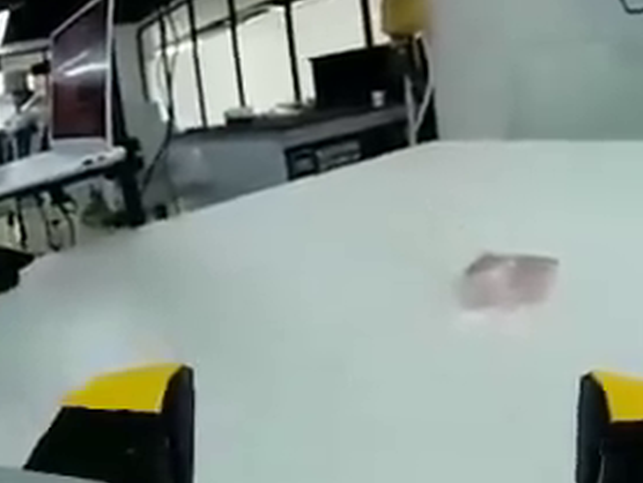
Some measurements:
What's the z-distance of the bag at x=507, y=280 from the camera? Approximately 36 centimeters
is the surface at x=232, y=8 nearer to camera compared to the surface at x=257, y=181 No
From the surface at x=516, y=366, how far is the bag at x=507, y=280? Approximately 9 centimeters
